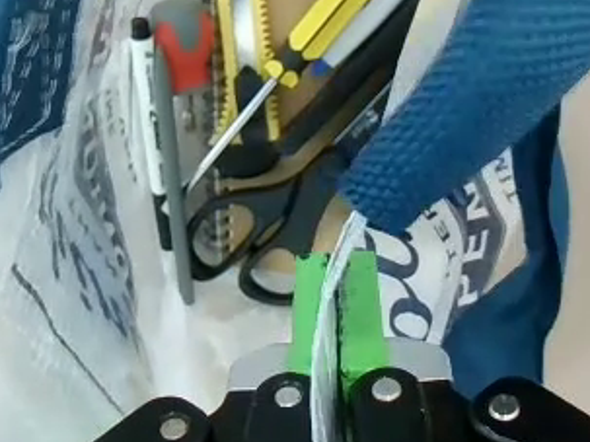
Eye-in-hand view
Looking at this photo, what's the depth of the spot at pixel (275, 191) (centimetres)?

38

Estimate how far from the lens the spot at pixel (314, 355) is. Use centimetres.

12

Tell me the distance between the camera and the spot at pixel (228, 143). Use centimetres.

35

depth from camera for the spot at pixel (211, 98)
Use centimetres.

37

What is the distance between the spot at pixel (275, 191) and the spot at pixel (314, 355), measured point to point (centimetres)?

26

